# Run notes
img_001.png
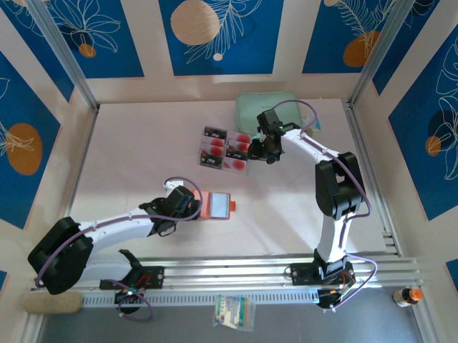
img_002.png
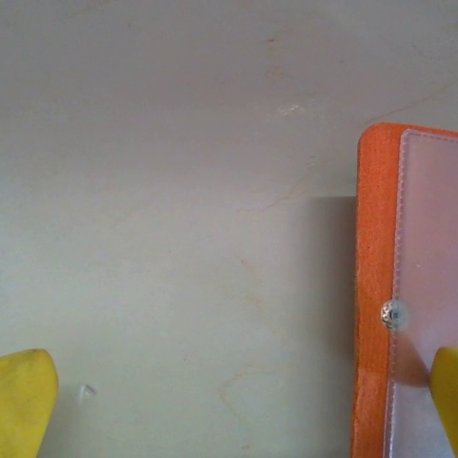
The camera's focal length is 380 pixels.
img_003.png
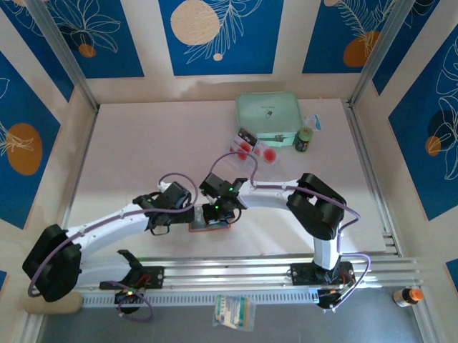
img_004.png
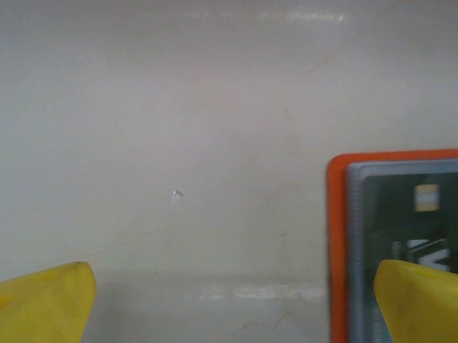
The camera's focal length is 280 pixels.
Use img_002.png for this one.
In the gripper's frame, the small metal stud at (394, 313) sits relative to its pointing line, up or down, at 1 cm up.
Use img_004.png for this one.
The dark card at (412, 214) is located 8 cm from the end effector's fingertips.
